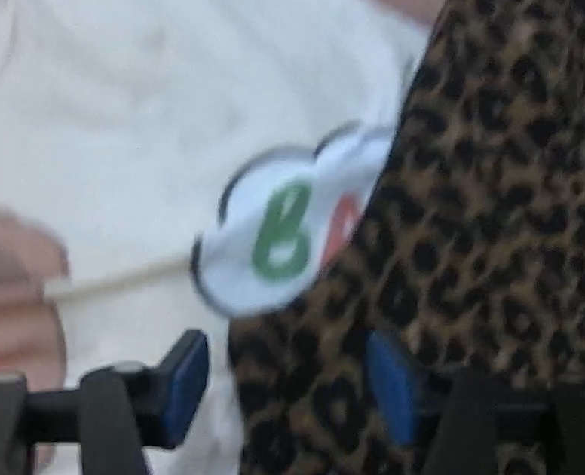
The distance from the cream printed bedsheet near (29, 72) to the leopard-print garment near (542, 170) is 272 millimetres.
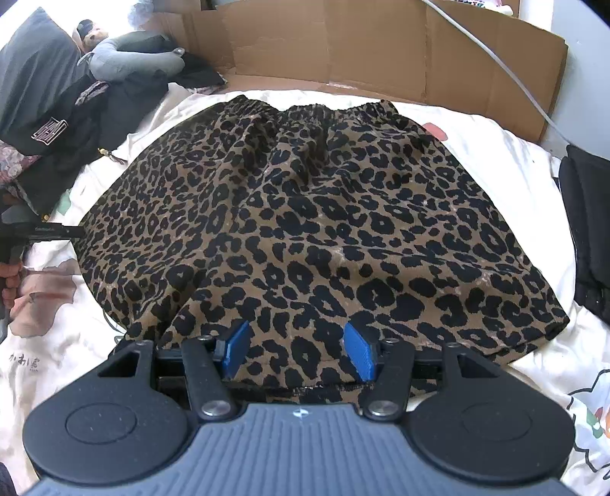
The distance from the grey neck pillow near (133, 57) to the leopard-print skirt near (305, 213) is 600 millimetres.
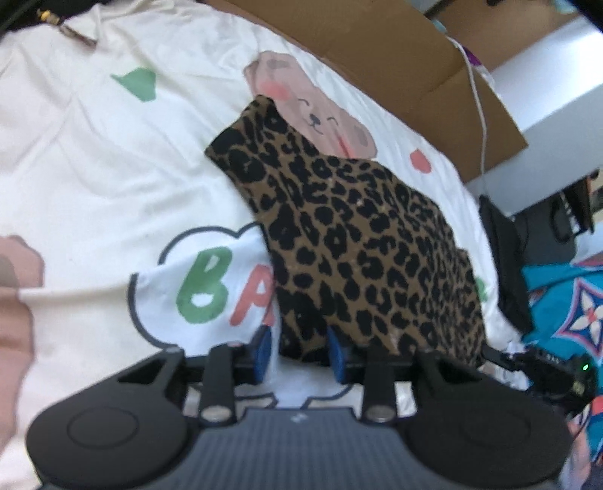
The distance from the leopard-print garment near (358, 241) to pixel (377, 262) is 23 millimetres.
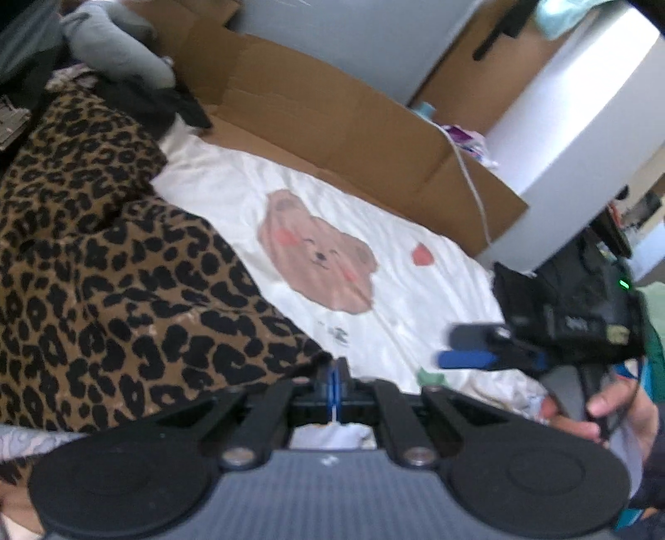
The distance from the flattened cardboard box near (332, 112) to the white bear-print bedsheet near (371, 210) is 212 millimetres.
